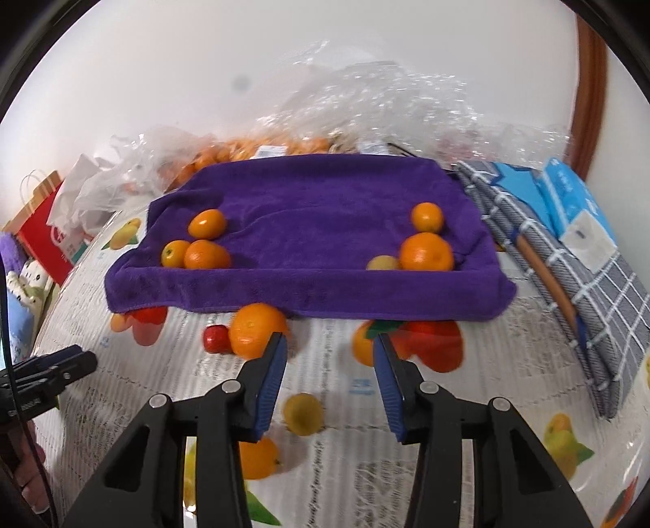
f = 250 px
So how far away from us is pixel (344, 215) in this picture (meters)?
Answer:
Approximately 0.251 m.
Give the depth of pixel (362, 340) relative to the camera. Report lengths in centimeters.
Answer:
Depth: 17.1 cm.
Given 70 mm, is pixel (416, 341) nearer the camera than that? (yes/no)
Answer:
No.
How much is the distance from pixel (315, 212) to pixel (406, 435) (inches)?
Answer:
Around 9.0 in, point to point.
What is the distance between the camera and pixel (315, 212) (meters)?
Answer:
Somewhere near 0.257 m.
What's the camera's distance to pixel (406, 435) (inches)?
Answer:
I'd say 2.5 in.
